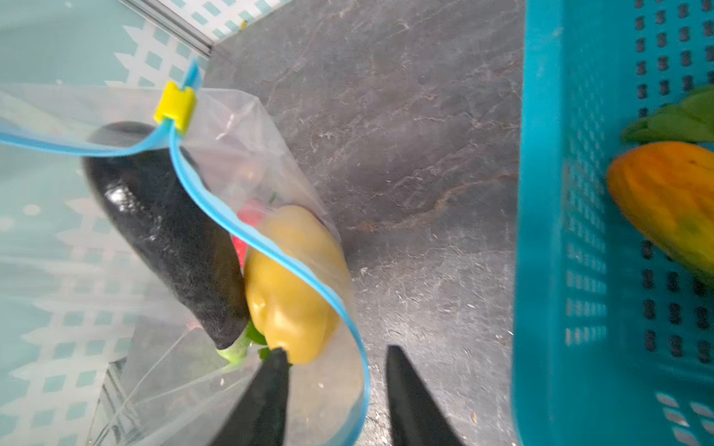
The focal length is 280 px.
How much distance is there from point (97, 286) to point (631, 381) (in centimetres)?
80.8

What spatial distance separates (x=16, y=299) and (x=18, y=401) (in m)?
0.185

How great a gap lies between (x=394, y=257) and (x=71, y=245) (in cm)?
66.2

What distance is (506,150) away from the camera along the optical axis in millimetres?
223

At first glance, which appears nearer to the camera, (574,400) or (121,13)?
(574,400)

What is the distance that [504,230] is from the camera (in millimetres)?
215

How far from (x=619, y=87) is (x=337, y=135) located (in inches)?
9.41

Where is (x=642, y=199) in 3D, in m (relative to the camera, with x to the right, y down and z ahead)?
(0.136, -0.011, 0.145)

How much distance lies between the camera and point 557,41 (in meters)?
0.118

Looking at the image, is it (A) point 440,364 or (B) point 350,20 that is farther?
(B) point 350,20

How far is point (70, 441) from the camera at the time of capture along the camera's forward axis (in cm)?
57.3

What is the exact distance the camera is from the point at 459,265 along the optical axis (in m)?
0.228

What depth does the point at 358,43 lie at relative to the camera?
0.336 meters

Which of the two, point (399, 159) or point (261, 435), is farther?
point (399, 159)

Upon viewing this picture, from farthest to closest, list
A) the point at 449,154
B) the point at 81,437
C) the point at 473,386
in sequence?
the point at 81,437
the point at 449,154
the point at 473,386

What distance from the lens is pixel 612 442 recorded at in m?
0.113

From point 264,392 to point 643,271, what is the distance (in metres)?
0.208

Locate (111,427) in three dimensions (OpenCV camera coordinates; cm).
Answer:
(-47.7, 37.1, 53.2)

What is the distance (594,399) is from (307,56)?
43.0 centimetres

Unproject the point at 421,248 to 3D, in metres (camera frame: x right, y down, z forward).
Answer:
(0.054, 0.019, 0.248)

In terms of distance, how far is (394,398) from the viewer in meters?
0.086

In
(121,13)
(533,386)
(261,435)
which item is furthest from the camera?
(121,13)

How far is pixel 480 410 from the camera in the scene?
205 millimetres
